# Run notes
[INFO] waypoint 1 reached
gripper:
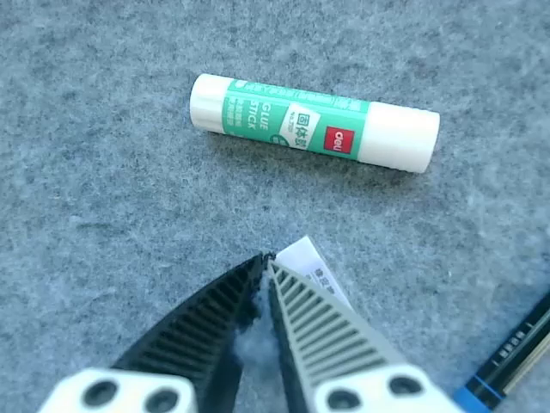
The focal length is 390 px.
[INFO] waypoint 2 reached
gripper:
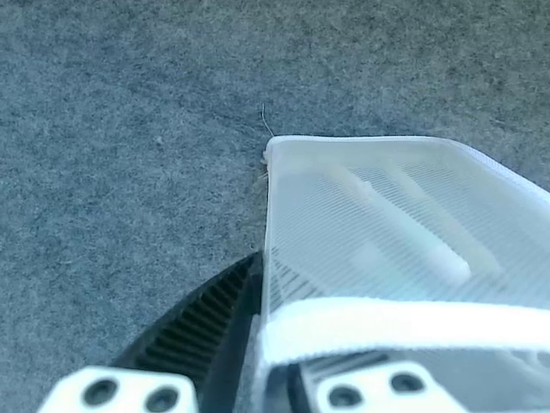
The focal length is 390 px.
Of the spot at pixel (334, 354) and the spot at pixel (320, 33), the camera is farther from the spot at pixel (320, 33).
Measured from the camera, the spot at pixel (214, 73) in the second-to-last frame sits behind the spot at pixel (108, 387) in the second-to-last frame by 8 cm.
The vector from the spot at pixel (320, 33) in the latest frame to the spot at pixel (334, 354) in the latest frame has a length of 25 cm.
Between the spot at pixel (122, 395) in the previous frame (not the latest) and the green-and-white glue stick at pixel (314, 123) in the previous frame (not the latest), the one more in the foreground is the spot at pixel (122, 395) in the previous frame (not the latest).
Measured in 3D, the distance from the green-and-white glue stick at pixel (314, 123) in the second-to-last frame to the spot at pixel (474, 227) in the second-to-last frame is 6 cm.
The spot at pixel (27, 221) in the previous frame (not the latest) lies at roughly 16 cm from the camera.
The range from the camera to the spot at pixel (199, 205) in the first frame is 15 cm.
